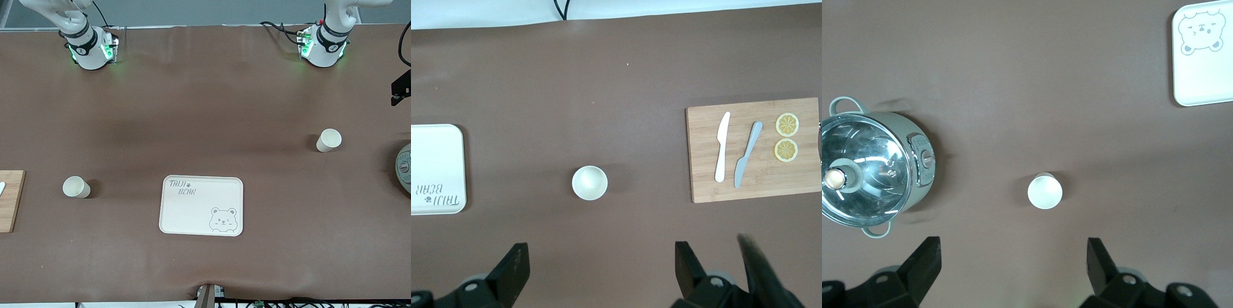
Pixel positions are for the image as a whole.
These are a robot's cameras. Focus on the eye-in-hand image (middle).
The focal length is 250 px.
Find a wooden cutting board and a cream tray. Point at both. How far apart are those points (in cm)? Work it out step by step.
Wooden cutting board: at (754, 151), depth ~ 60.9 cm
Cream tray: at (436, 154), depth ~ 60.3 cm
Offset across the image ~ 78.1 cm
Depth offset = 60.9 - 60.3 = 0.6 cm
Straight-line distance = sqrt(offset across the image**2 + depth offset**2) = sqrt(78.1**2 + 0.6**2) = 78.1 cm
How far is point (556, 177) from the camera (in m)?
0.62
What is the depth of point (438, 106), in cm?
59.9
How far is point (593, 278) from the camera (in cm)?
63.3
